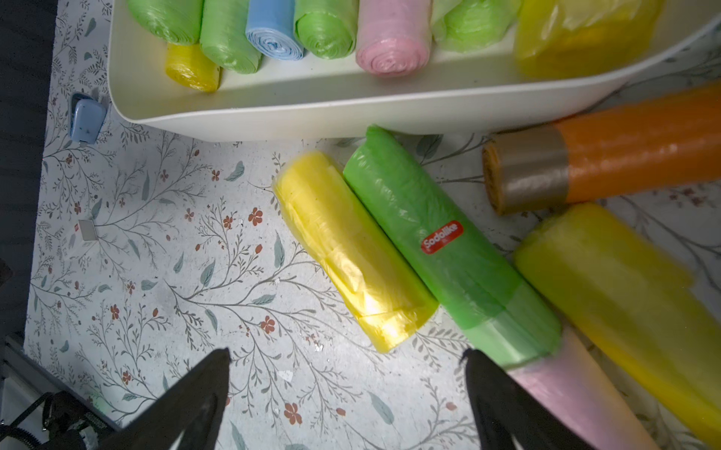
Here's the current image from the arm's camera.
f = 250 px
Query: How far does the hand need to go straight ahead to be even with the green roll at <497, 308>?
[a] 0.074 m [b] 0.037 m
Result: b
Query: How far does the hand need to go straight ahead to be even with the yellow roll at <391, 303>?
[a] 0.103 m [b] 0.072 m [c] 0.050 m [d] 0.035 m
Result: c
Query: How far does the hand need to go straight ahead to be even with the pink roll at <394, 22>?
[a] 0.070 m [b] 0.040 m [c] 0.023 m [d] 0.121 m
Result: d
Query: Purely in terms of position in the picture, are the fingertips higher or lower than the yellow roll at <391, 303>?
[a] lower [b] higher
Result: a
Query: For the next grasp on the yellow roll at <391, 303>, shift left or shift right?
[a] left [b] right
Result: b
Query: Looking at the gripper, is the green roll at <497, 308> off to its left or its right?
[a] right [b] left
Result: a
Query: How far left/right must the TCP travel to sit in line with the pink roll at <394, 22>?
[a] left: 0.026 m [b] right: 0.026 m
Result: b
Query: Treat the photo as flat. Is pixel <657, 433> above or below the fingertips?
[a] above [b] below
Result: b
